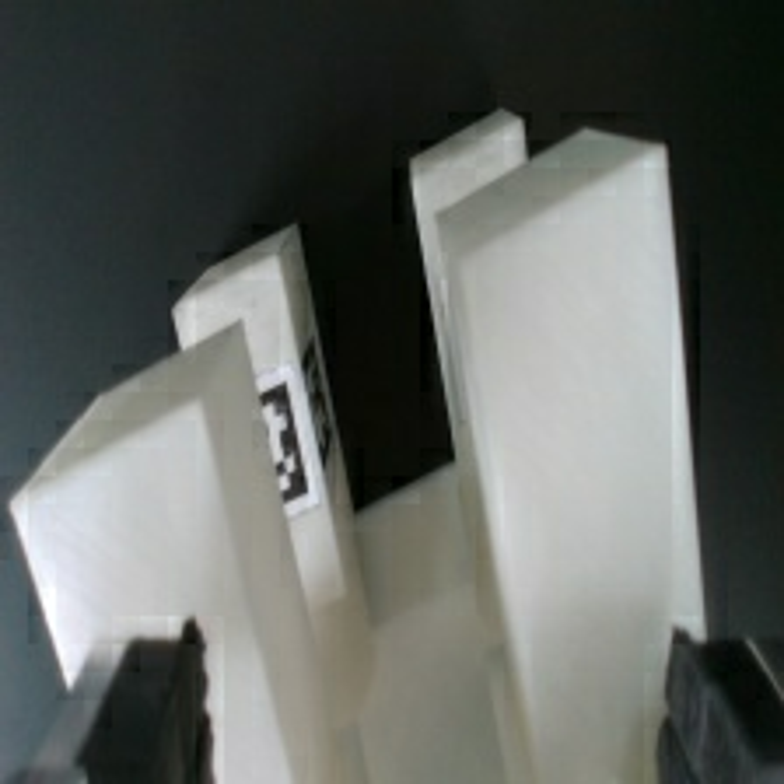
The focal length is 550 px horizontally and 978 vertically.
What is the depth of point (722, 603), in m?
0.21
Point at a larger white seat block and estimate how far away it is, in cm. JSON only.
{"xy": [565, 285], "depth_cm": 8.6}
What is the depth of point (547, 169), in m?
0.10
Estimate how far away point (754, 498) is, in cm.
20.4
